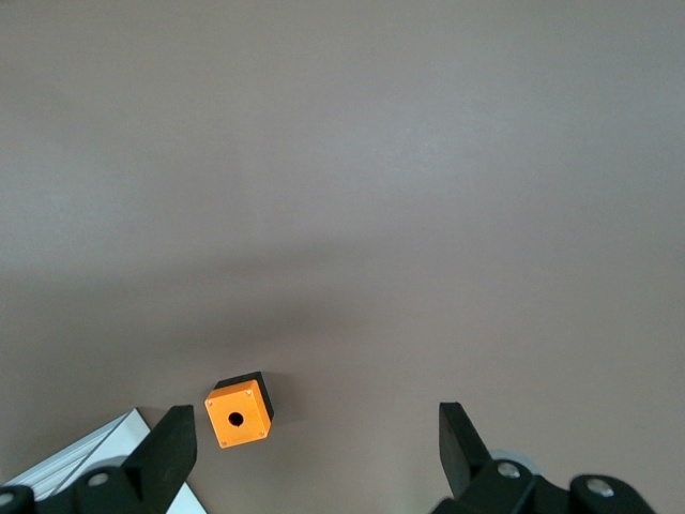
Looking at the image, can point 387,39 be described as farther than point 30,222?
No

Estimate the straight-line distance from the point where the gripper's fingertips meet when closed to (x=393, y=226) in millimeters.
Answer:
459

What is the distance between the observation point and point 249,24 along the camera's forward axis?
0.562 m

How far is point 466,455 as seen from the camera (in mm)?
115

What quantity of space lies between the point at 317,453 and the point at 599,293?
500 mm

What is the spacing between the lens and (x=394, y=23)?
0.559 metres

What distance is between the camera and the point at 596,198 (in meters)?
0.591

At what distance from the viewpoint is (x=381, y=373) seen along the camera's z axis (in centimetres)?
63.8

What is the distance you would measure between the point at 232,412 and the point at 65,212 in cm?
38.2

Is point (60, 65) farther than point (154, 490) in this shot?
Yes

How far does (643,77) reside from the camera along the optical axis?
0.565 meters

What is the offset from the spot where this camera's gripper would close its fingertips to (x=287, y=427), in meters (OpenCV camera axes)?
(-0.081, 0.208, 0.490)

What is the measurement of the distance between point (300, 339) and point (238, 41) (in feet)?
1.427

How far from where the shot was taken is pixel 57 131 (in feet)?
1.927

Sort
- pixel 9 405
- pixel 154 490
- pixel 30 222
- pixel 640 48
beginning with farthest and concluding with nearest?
1. pixel 9 405
2. pixel 30 222
3. pixel 640 48
4. pixel 154 490

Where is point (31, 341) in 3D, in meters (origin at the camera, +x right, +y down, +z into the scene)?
(-0.485, 0.127, 0.634)

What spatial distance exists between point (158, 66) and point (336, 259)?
0.367m

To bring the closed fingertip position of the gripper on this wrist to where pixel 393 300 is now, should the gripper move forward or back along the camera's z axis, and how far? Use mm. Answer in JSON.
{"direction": "forward", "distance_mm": 456}

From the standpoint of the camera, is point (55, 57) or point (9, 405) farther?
point (9, 405)

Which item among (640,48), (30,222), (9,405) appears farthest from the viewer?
(9,405)

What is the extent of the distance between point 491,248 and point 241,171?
14.96 inches

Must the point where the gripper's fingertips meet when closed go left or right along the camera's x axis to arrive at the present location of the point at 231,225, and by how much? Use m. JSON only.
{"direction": "left", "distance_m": 0.155}

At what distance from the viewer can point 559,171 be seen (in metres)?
0.587

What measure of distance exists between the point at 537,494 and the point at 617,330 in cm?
63.7

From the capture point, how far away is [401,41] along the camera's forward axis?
563 mm

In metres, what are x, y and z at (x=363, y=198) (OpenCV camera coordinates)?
(0.026, -0.086, 0.597)

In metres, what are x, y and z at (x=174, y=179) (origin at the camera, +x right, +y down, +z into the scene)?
(-0.246, -0.115, 0.596)
